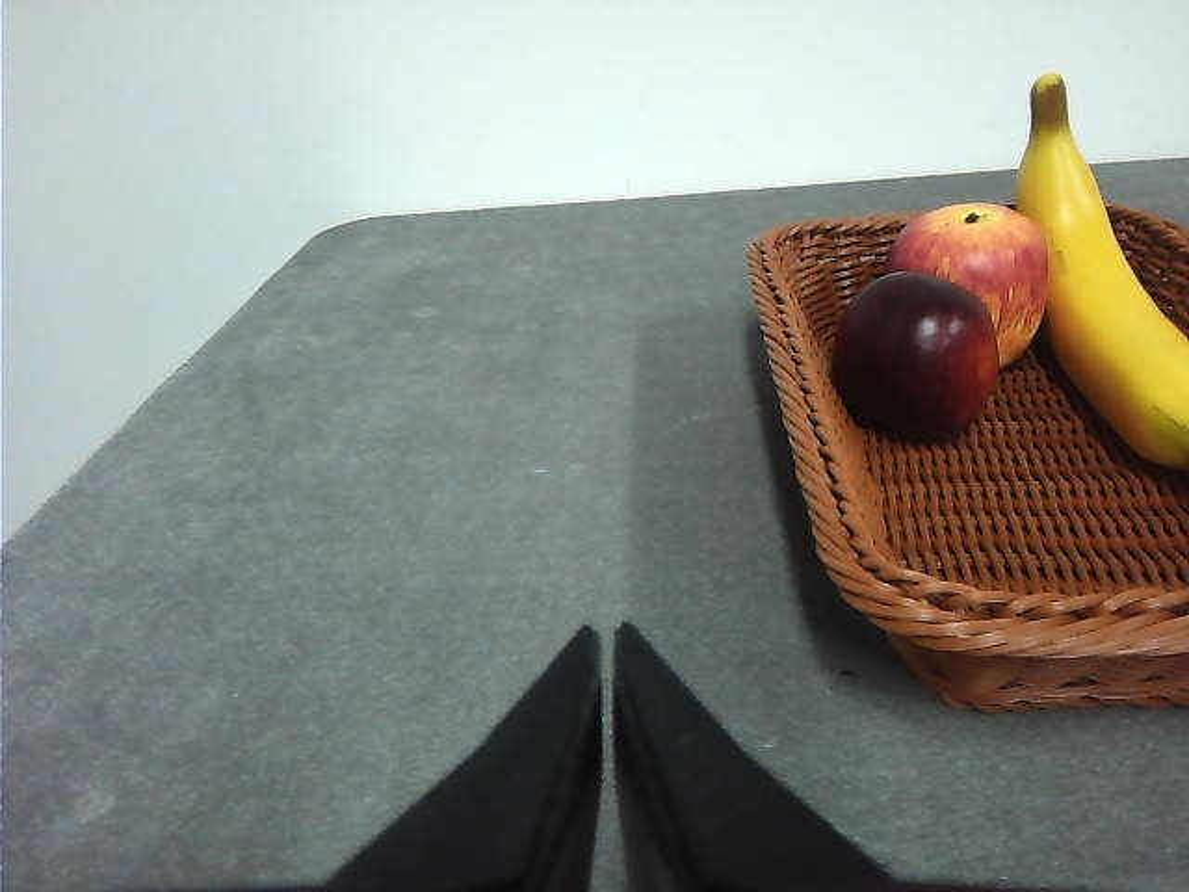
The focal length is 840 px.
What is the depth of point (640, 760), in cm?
9.2
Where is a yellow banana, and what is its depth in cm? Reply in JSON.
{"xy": [1124, 354], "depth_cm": 32.6}
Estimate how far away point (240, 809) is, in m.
0.24
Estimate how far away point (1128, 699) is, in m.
0.24
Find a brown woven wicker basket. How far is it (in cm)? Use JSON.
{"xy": [1013, 552], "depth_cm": 29.0}
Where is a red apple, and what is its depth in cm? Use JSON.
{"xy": [979, 246], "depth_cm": 35.4}
